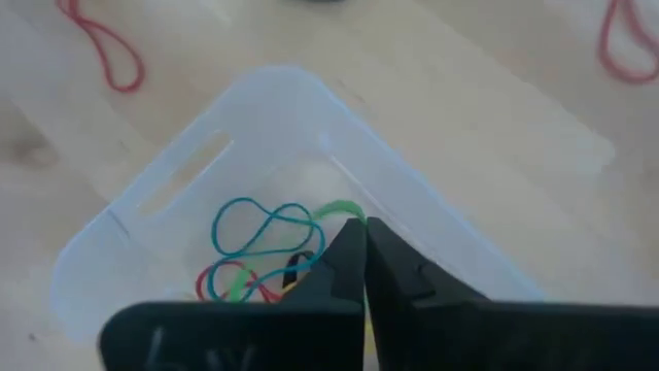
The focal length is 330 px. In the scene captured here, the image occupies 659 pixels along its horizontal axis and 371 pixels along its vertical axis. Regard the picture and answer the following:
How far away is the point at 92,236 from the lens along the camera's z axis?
215 millimetres

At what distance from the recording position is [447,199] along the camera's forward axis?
19.7 cm

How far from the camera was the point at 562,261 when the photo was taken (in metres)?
0.185

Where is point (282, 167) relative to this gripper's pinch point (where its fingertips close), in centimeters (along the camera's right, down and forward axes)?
(-3.9, -2.9, 10.0)

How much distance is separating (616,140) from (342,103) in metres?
0.162

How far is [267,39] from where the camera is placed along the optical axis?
0.223 meters

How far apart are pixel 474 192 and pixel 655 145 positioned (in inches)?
4.13

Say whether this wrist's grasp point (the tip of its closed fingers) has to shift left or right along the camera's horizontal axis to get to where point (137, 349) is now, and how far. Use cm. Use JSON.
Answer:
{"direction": "left", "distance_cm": 3.0}

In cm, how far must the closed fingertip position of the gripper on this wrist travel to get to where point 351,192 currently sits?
9.5

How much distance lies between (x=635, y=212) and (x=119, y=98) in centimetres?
32.7

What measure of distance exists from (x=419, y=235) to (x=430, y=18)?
13.9 cm

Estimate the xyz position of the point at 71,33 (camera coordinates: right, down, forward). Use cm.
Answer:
(-18.5, -10.9, 23.9)

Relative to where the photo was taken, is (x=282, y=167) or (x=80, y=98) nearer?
(x=282, y=167)

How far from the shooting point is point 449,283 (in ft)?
0.214

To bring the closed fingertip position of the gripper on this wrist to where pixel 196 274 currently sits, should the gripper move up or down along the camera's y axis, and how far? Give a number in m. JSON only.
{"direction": "down", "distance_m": 0.037}

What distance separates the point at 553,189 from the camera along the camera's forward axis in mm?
191

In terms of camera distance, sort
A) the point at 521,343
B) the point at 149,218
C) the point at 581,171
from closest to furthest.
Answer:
the point at 521,343
the point at 581,171
the point at 149,218

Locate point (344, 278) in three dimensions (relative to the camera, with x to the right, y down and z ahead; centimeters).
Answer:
(0.3, 1.9, 6.7)

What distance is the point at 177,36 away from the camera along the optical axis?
230mm

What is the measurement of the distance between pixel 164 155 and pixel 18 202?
0.107 m

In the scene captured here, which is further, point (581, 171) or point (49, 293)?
point (49, 293)

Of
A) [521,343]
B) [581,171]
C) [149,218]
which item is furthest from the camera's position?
[149,218]

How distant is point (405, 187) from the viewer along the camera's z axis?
0.657 feet

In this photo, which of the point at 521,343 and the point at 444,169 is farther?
the point at 444,169

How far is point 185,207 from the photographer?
212 mm

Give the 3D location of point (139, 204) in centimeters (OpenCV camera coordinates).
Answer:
(-12.2, 1.3, 21.5)

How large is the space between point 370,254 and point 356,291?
2.3cm
